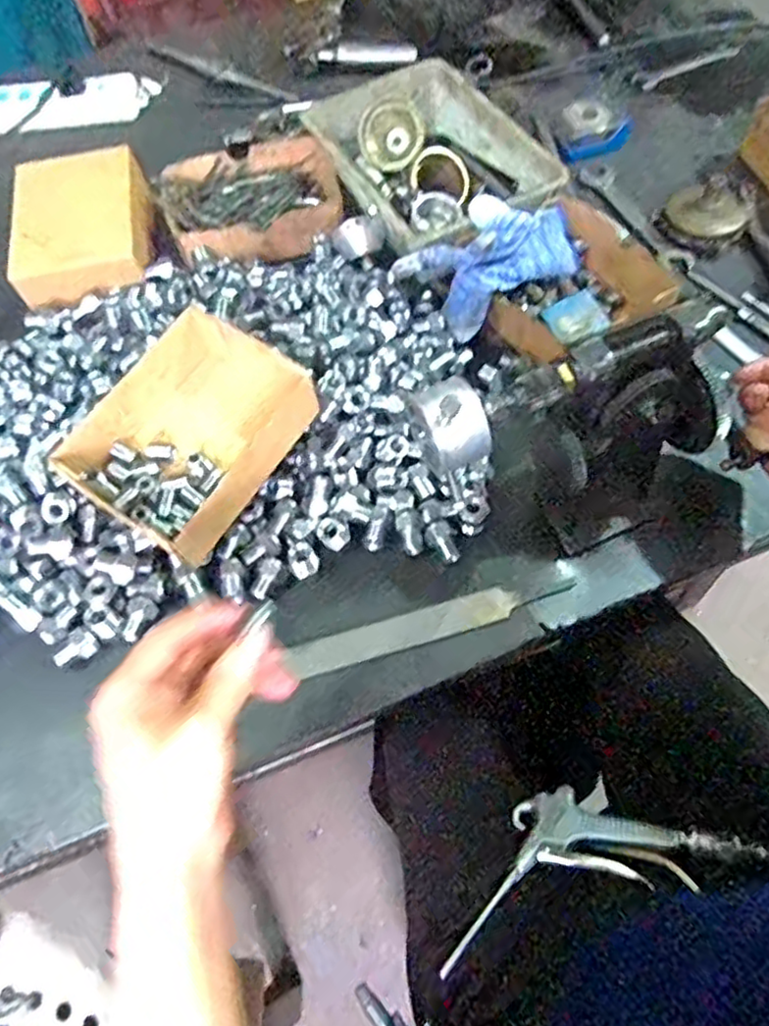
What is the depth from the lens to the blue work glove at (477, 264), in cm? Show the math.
Edge pixels: (391, 273), (581, 249)
Physical size parallel to the image plane ≈ 16.6 cm
Apparent size = √((581 − 391)² + (273 − 249)²) = 192 px
Focal length ≈ 670 px
Distance from the camera = focal length × physical size / apparent size = 670 × 16.6 / 192 = 57.9 cm
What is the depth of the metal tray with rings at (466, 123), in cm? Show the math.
Edge pixels: (301, 116), (569, 182)
Physical size parallel to the image plane ≈ 27.8 cm
Apparent size = √((569 − 301)² + (182 − 116)²) = 276 px
Distance from the camera = focal length × physical size / apparent size = 670 × 27.8 / 276 = 67.5 cm
